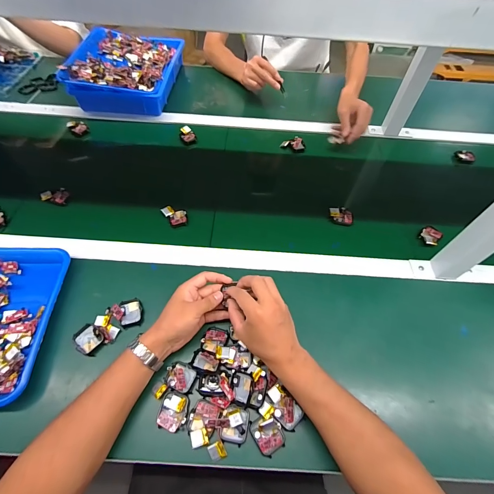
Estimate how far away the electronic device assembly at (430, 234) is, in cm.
59.8
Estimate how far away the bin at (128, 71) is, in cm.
84.5
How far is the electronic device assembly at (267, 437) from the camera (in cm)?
39.6
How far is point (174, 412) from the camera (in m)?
0.404
